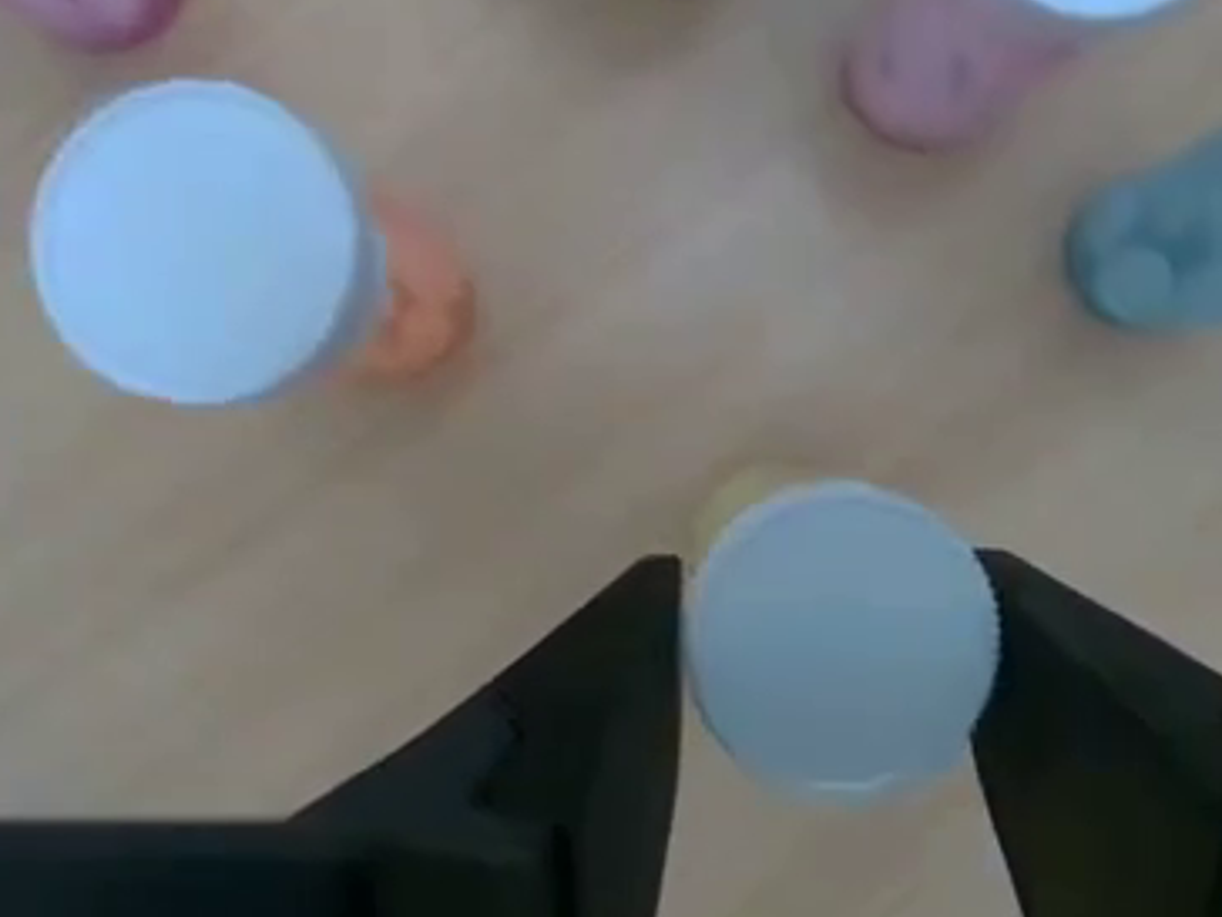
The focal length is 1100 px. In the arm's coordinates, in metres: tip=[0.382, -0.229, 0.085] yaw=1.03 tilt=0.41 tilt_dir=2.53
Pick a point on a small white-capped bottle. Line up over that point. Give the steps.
Small white-capped bottle: pixel (840, 633)
Going straight down, the gripper lands at: (830, 599)
Offset right in the picture ~ -0.001 m
Offset up in the picture ~ -0.001 m
Picture right, in the arm's axes = (cos(yaw), sin(yaw)) = (cos(1.03), sin(1.03)) = (0.515, 0.857)
Picture up, in the arm's axes = (-sin(yaw), cos(yaw)) = (-0.857, 0.515)
Move = offset right * picture right + offset up * picture up = -0.001 * (0.515, 0.857) + (-0.001) * (-0.857, 0.515) = (0.000, -0.001) m
New position = tip + move = (0.382, -0.229) + (0.000, -0.001) = (0.382, -0.230) m
Distance to move = sqrt(0.000**2 + (-0.001)**2) = 0.001 m
Lined up already (within 0.02 m)? 0.001 < 0.02, so yes
